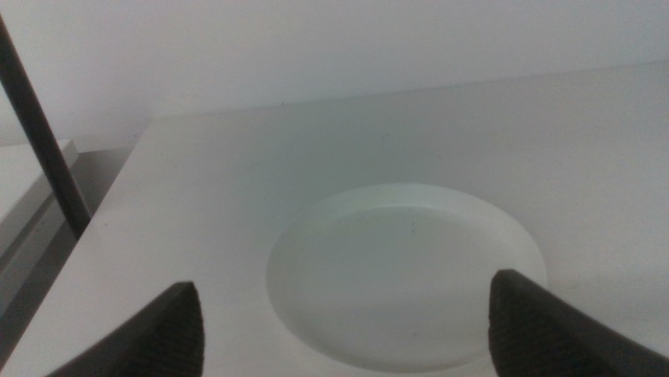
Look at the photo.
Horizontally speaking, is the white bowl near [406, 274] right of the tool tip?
yes
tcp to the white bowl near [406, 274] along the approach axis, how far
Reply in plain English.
Along the gripper's pointing direction, the white bowl near [406, 274] lies ahead of the fingertips by 19.5 cm.
